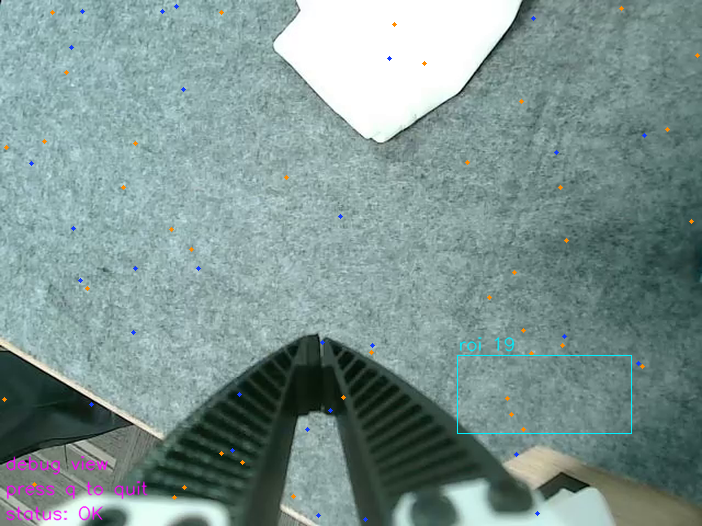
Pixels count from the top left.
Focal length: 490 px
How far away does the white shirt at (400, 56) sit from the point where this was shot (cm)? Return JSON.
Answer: {"value_cm": 25.2}
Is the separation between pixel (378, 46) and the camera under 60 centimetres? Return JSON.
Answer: {"value": true}
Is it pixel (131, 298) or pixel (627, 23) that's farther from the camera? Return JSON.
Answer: {"value": "pixel (131, 298)"}
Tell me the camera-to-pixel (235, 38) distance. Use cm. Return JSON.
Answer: {"value_cm": 29.1}
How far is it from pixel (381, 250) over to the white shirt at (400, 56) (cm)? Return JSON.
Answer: {"value_cm": 9.9}
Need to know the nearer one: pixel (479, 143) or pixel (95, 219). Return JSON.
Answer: {"value": "pixel (479, 143)"}
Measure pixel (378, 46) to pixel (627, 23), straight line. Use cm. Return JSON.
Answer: {"value_cm": 11.6}
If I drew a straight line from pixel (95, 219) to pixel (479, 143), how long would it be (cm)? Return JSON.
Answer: {"value_cm": 24.1}
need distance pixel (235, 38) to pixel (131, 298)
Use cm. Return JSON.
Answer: {"value_cm": 17.0}
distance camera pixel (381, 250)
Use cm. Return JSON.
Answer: {"value_cm": 26.1}
